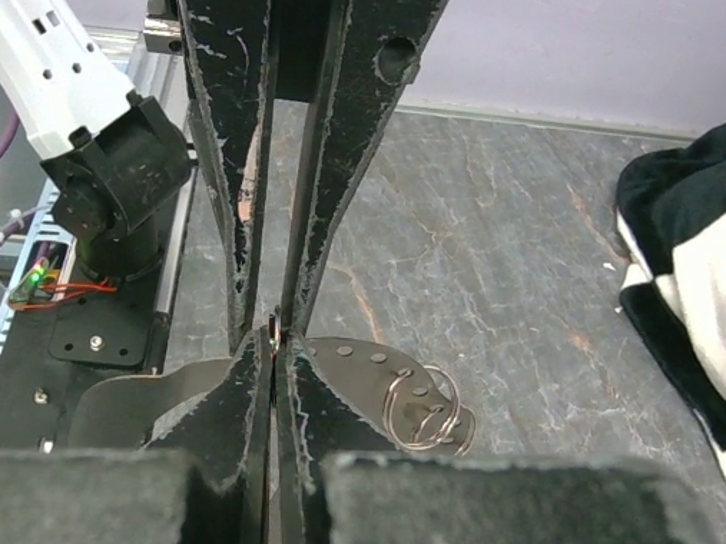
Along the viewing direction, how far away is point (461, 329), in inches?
Roughly 20.3 inches from the viewpoint.
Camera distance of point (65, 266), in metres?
The camera is 0.467 metres from point (65, 266).
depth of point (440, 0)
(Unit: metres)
Point (440, 0) sits about 0.119 metres away.
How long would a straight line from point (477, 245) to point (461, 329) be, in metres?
About 0.095 metres, straight-line.
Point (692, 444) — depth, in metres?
It's about 0.498 metres away.
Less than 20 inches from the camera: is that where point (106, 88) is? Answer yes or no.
Yes
